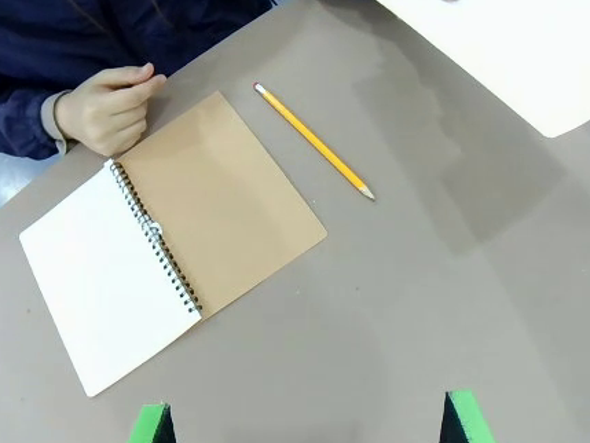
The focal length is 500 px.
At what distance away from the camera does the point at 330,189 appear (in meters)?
0.47

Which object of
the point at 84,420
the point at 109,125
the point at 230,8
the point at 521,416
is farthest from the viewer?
the point at 230,8

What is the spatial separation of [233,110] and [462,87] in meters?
0.24

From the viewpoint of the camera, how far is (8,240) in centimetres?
51.6

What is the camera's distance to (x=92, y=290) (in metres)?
0.47

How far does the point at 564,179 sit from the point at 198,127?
0.37 metres

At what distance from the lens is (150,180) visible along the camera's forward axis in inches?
19.81

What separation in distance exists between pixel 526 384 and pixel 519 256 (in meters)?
0.11

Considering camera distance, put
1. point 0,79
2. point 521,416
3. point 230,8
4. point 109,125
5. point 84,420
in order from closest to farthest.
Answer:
1. point 521,416
2. point 84,420
3. point 109,125
4. point 0,79
5. point 230,8

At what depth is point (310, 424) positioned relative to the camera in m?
0.40

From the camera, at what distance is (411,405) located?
387 millimetres

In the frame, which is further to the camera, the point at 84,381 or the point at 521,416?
the point at 84,381

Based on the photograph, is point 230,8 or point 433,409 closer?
point 433,409

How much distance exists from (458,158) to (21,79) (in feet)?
1.64

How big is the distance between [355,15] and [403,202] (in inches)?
9.25

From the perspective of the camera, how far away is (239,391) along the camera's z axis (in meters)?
0.41

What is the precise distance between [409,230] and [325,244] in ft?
0.25

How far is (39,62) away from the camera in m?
0.50

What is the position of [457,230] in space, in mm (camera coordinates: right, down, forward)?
(146, 7, 431)

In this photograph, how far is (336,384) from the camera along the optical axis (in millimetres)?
404

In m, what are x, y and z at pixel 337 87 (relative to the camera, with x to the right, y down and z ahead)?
(0.045, -0.139, 0.503)

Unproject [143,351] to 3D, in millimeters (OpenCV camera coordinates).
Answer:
(-141, 121, 441)

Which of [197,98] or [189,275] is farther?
[197,98]
